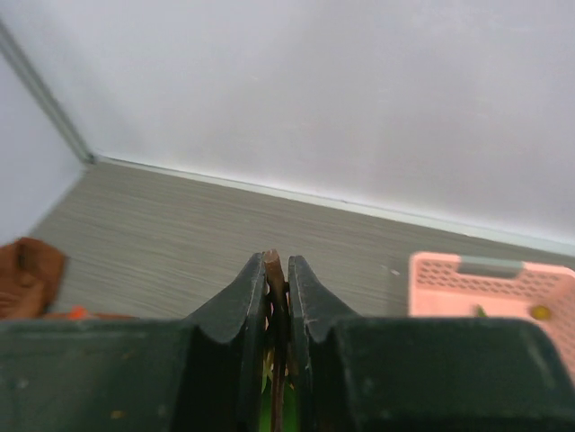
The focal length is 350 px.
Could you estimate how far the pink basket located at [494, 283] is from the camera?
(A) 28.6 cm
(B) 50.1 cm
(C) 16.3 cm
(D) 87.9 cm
(B)
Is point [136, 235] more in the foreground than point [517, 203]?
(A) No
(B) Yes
(A)
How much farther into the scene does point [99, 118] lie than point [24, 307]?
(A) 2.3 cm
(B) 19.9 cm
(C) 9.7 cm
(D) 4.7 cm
(B)
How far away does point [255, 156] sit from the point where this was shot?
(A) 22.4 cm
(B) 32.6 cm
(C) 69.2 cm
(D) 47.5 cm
(C)
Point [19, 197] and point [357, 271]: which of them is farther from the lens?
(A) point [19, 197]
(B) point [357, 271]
(A)
